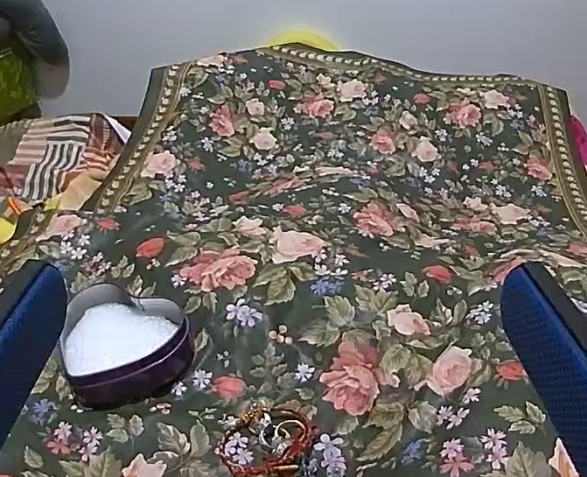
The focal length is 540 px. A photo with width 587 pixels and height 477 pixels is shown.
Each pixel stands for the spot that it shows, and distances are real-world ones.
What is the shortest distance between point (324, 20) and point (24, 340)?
164.2 centimetres

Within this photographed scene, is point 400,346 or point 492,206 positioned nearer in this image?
point 400,346

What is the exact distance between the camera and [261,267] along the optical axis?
46.0 centimetres

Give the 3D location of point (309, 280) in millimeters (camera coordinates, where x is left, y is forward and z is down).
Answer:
(-13, 449, 35)

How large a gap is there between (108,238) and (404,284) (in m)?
0.296

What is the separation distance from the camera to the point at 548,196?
0.750 metres

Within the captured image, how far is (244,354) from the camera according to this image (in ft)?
1.297

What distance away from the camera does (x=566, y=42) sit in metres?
1.466

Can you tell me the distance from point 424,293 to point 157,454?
23.5 centimetres

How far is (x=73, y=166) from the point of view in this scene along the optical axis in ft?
3.755

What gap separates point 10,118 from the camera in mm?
1686

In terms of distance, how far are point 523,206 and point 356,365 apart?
0.471 meters

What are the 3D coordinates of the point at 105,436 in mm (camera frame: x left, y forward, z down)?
(123, 333, 139)

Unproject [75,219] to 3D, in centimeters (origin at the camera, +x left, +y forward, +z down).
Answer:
(23.2, 54.8, -1.4)

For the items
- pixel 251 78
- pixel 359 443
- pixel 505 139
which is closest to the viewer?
pixel 359 443

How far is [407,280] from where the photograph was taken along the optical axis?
0.433 metres

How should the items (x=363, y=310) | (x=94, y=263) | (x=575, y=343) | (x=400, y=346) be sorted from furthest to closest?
(x=94, y=263) > (x=363, y=310) > (x=400, y=346) > (x=575, y=343)

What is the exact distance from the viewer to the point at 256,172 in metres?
0.792

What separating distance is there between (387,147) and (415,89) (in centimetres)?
16.3

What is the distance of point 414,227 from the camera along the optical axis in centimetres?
61.0

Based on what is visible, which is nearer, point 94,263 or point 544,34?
point 94,263

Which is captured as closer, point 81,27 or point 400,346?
point 400,346

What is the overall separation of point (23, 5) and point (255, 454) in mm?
1703
